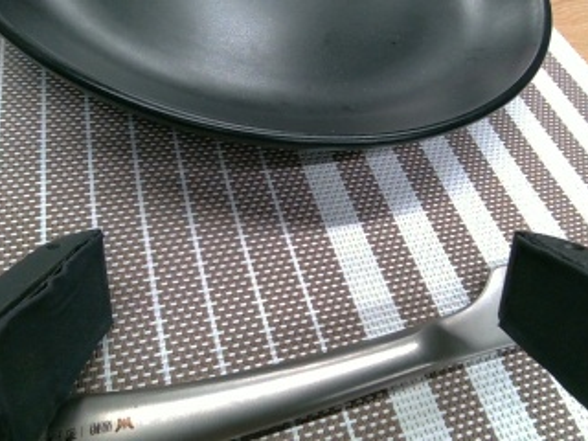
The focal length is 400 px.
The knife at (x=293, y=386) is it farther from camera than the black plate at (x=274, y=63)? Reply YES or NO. NO.
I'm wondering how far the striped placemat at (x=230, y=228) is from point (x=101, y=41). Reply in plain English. ~0.075 meters
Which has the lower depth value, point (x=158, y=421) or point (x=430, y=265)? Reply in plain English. Point (x=158, y=421), I think.
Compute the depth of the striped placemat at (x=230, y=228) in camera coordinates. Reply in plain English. About 0.112 meters from the camera.
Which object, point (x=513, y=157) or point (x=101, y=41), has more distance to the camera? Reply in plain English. Point (x=513, y=157) is further.
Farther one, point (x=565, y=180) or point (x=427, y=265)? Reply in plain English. Point (x=565, y=180).
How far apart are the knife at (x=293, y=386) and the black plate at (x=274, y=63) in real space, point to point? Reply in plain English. Best guess: 0.105 meters.
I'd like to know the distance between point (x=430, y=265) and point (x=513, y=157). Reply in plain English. It's about 0.062 meters.
